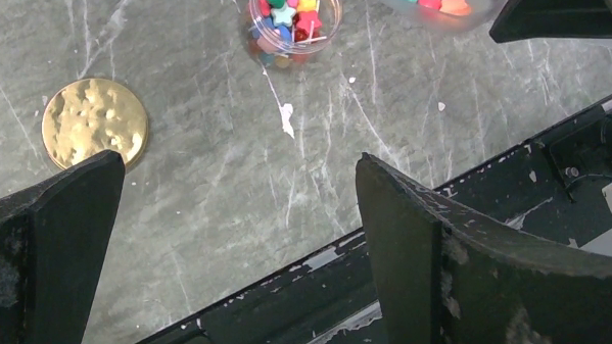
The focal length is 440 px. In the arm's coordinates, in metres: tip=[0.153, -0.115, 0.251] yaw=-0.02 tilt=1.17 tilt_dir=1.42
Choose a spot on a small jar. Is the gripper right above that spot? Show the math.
Small jar: at (282, 54)
Where the gripper would land: (166, 199)
Offset right in the image ≈ 0.094 m
Offset up in the image ≈ 0.132 m
Image right, in the arm's axes = (cos(yaw), sin(yaw)) = (cos(-0.02), sin(-0.02)) = (1.000, -0.020)
Image up, in the arm's axes = (-sin(yaw), cos(yaw)) = (0.020, 1.000)
Move = offset right * image right + offset up * image up = 0.094 * (1.000, -0.020) + 0.132 * (0.020, 1.000) = (0.097, 0.130) m
New position = tip + move = (0.153, -0.115) + (0.097, 0.130) = (0.250, 0.015) m
Distance to move = sqrt(0.097^2 + 0.130^2) = 0.162 m
Lined up (within 0.02 m)? 0.162 >= 0.02, so no
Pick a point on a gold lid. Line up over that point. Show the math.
Gold lid: at (95, 117)
Where the gripper would land: (166, 199)
Offset right in the image ≈ -0.063 m
Offset up in the image ≈ 0.064 m
Image right, in the arm's axes = (cos(yaw), sin(yaw)) = (cos(-0.02), sin(-0.02)) = (1.000, -0.020)
Image up, in the arm's axes = (-sin(yaw), cos(yaw)) = (0.020, 1.000)
Move = offset right * image right + offset up * image up = -0.063 * (1.000, -0.020) + 0.064 * (0.020, 1.000) = (-0.062, 0.065) m
New position = tip + move = (0.153, -0.115) + (-0.062, 0.065) = (0.091, -0.050) m
Distance to move = sqrt((-0.062)^2 + 0.065^2) = 0.090 m
Lined up before the move (within 0.02 m)? 0.090 >= 0.02, so no
